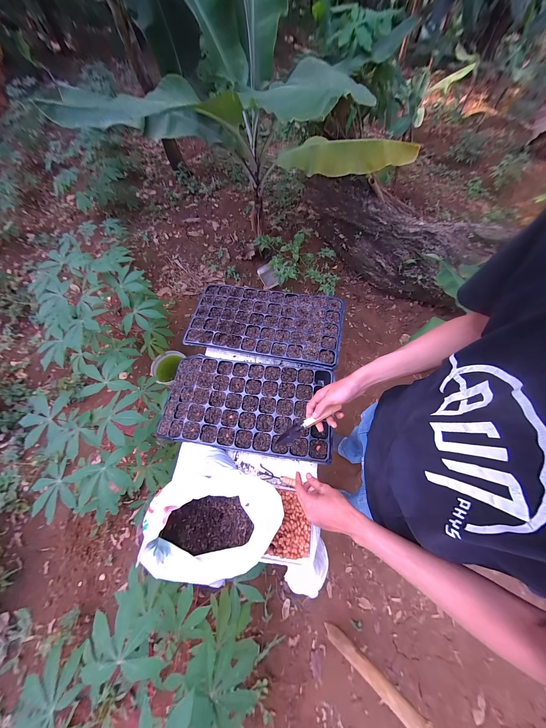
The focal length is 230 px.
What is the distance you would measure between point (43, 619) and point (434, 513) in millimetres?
1700

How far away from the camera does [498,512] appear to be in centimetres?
22.3

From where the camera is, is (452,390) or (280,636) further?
(280,636)

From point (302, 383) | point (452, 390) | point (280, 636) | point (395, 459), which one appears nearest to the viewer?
point (452, 390)

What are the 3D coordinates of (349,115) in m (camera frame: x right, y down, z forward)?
(0.453, -1.473, 1.372)

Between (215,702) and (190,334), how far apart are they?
3.261ft

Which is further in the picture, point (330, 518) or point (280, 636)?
point (280, 636)

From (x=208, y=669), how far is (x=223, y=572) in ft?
1.69

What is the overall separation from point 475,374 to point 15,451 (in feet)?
6.54

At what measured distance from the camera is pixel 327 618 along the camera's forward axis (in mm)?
1034

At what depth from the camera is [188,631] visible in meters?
0.66

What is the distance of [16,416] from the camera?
53.43 inches

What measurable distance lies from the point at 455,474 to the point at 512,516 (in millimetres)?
75

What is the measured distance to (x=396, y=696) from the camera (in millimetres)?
761

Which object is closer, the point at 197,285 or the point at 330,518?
the point at 330,518

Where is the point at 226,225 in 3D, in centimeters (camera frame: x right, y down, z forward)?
(-42.0, -126.1, 211.4)

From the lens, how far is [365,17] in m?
1.38

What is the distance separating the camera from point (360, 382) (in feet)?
1.55

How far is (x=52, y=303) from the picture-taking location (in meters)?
0.96

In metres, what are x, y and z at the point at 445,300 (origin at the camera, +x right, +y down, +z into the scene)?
(1.374, -0.504, 1.850)

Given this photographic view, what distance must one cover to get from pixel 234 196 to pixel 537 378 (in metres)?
2.79

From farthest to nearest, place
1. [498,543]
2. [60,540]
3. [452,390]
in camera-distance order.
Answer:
[60,540] > [452,390] > [498,543]

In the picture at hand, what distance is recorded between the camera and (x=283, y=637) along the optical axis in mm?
983
